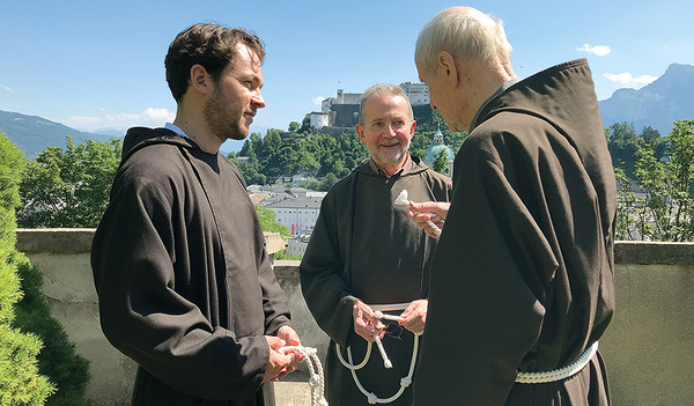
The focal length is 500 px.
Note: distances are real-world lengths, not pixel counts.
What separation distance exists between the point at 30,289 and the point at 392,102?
90.6 inches

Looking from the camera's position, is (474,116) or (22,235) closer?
(474,116)

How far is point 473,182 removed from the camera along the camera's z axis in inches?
47.6

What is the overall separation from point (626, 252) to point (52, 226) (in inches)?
1397

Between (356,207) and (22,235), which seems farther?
(22,235)

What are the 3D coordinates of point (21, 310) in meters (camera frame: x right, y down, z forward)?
(-1.66, 0.55, 2.53)

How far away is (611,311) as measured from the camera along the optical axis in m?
1.34

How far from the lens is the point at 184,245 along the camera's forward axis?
1.58 meters

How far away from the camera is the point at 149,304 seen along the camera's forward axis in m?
1.46

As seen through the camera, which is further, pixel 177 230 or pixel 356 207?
pixel 356 207

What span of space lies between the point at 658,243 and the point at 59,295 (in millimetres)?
4275

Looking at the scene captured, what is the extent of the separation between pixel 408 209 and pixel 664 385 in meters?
2.63

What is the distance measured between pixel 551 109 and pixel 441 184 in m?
1.62

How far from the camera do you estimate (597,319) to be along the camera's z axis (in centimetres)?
134

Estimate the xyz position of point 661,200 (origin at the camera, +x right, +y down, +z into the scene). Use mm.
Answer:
(9802, -72, 15453)

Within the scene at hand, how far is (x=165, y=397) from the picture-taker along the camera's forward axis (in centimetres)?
160

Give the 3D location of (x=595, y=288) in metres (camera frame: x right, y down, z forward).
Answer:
(0.63, 0.22, 1.26)

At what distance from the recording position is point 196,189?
5.53ft

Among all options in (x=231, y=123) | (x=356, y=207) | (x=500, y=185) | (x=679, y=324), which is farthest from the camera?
(x=679, y=324)

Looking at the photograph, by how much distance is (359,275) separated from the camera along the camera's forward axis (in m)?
2.70

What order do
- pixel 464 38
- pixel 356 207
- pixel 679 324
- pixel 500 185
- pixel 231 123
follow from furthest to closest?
1. pixel 679 324
2. pixel 356 207
3. pixel 231 123
4. pixel 464 38
5. pixel 500 185

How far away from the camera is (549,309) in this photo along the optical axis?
1.24 meters

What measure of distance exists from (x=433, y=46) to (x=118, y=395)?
347cm
